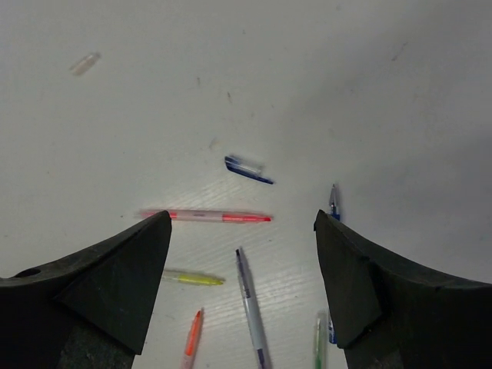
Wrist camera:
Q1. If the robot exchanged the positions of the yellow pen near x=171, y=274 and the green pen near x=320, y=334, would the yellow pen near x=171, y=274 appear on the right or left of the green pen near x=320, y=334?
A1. right

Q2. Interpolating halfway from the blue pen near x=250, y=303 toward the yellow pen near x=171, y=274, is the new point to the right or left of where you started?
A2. left

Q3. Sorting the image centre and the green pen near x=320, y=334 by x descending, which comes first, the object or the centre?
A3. the object

